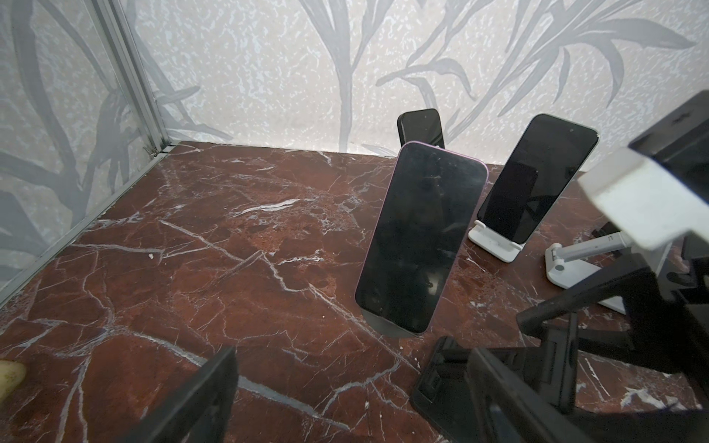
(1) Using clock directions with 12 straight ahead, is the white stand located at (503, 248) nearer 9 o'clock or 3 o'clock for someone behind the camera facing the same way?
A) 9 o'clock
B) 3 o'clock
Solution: B) 3 o'clock
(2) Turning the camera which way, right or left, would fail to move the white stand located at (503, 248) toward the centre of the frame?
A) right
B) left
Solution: B) left
